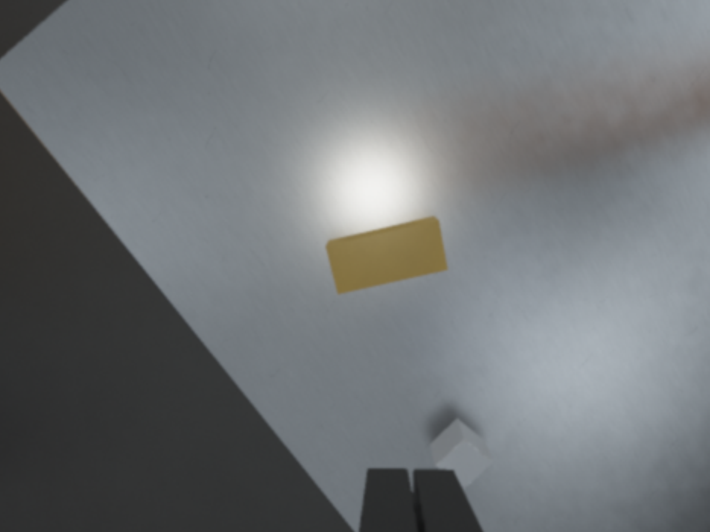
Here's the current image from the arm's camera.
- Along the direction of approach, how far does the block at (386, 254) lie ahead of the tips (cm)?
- 29.2 centimeters
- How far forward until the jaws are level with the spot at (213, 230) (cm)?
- 32.0 centimeters
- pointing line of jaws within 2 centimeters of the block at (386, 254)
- no
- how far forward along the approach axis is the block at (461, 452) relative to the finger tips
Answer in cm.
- 31.3 centimeters
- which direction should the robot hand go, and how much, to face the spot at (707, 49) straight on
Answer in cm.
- 25.1 centimeters to the right, 20.2 centimeters up
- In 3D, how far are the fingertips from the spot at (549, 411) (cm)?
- 40.2 centimeters
